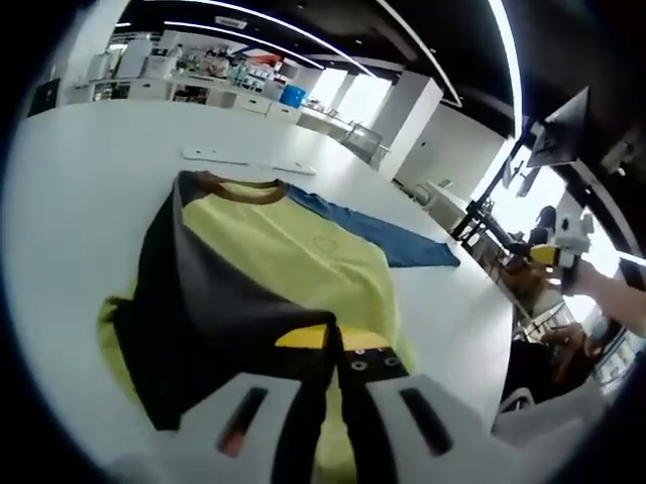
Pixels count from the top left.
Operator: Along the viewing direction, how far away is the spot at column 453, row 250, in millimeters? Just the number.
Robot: 542
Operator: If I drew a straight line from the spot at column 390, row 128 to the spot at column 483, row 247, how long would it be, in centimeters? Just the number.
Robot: 334.4
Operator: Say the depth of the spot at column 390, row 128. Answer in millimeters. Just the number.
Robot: 3963
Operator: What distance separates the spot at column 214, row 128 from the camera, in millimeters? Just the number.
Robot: 456
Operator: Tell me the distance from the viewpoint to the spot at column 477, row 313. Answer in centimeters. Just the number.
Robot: 32.7
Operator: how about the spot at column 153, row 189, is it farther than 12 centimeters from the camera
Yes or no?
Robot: Yes
